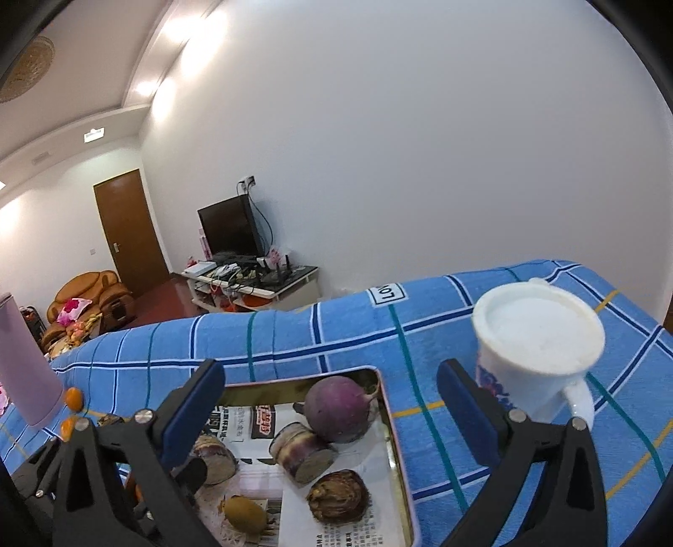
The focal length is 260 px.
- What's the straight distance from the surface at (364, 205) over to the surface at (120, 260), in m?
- 4.15 meters.
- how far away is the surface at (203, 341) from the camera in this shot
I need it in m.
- 0.27 meters.
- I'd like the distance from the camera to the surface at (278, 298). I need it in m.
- 1.44 meters.
